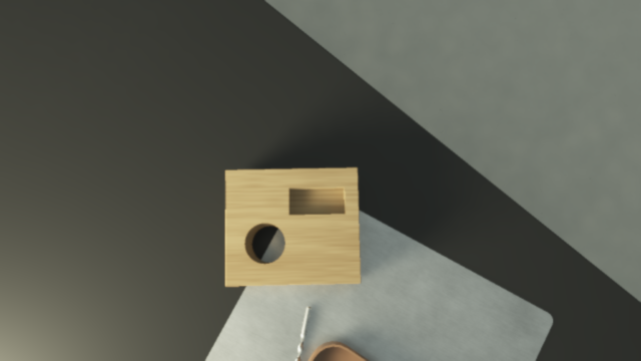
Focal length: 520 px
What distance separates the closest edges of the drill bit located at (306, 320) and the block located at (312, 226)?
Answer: approximately 2.9 cm
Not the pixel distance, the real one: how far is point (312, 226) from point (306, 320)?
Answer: approximately 12.1 cm
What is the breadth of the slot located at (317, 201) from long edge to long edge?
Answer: approximately 2.9 cm
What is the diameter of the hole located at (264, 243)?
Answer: approximately 4.3 cm
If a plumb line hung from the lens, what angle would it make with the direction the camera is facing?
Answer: approximately 8°
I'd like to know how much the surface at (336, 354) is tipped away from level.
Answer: approximately 0°
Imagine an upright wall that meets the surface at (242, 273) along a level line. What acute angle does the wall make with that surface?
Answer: approximately 90°
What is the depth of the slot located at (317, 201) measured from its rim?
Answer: approximately 1.4 cm
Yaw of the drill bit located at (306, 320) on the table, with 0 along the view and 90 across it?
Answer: approximately 8°
